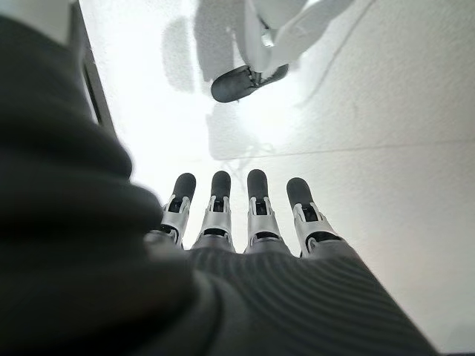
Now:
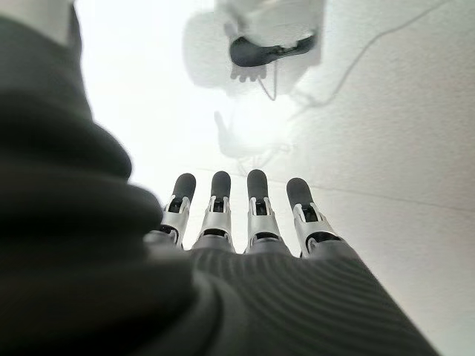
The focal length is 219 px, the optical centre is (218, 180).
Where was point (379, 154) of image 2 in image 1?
[439, 102]
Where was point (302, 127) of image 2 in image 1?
[353, 92]
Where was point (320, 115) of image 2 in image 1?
[370, 74]
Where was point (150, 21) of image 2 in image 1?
[175, 19]
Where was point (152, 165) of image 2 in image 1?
[198, 166]
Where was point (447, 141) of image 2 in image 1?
out of view
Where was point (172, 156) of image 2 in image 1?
[218, 153]
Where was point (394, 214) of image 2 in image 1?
[462, 162]
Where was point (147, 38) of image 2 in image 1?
[175, 38]
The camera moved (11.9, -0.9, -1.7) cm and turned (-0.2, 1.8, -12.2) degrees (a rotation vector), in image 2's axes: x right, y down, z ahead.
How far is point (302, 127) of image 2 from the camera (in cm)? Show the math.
Match in image 1: (353, 92)
Lens distortion: small
Corrected for the turn = (353, 92) rotated by (0.2, -1.8, 12.2) degrees = (359, 122)
Disparity in x = 359 − 302 = 57 px
Pixels from centre = 359 − 218 = 141 px
Depth = (focal length × move right − pixels from centre × move ahead) / disparity = (219 × 11.9 − 141 × (-1.7)) / 57 = (2606.1 − (-239.7)) / 57 = 2845.8 / 57 = 49.9 cm
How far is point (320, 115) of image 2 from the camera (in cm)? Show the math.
Match in image 1: (370, 74)
Lens distortion: small
Corrected for the turn = (370, 74) rotated by (0.2, -1.8, 12.2) degrees = (379, 109)
Disparity in x = 379 − 320 = 59 px
Pixels from centre = 379 − 218 = 161 px
Depth = (focal length × move right − pixels from centre × move ahead) / disparity = (219 × 11.9 − 161 × (-1.7)) / 59 = (2606.1 − (-273.7)) / 59 = 2879.8 / 59 = 48.8 cm
